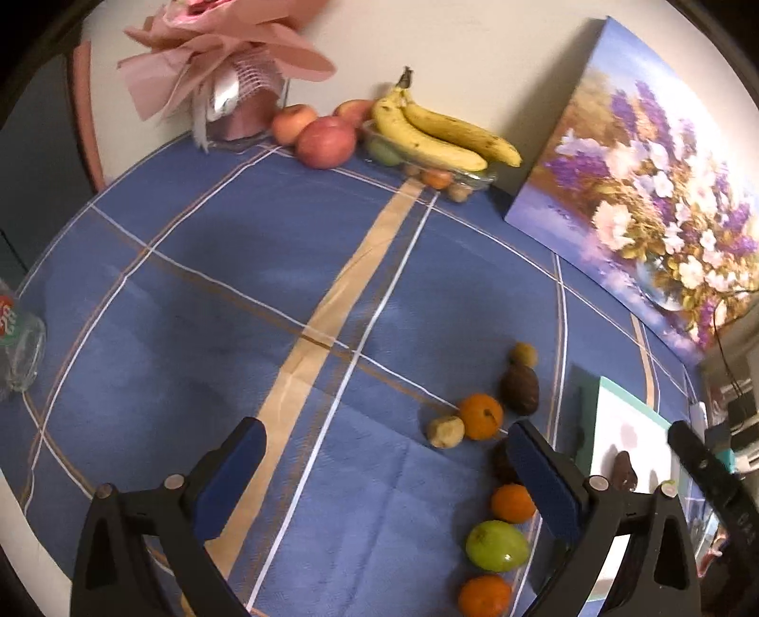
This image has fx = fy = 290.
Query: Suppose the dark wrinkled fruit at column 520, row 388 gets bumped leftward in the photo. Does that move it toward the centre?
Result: yes
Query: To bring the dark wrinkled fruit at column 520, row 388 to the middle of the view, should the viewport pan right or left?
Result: right
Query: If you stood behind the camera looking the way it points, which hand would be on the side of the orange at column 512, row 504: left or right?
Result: right
